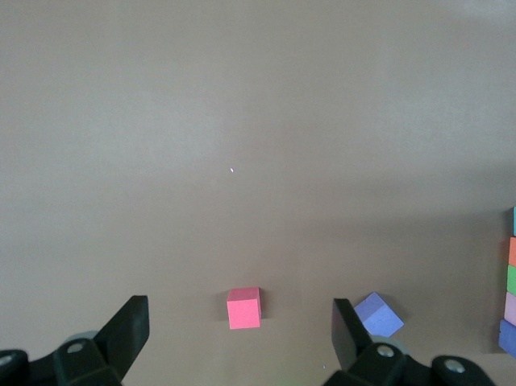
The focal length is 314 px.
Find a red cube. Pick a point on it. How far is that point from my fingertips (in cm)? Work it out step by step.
Where the fingertips would meet: pixel (241, 314), depth ≈ 16.4 cm
Red cube: pixel (243, 307), depth ≈ 61.6 cm
Forward = object depth - fingertip depth = 61.6 - 16.4 = 45.2 cm
Right of the fingertips ≈ -2.4 cm
Down from the fingertips ≈ 15.8 cm
Straight-line distance = √(forward² + right² + down²) = √(45.2² + (-2.4)² + 15.8²) = 47.9 cm
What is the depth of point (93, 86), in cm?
62.1
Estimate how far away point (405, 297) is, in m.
0.66
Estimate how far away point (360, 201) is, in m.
0.64
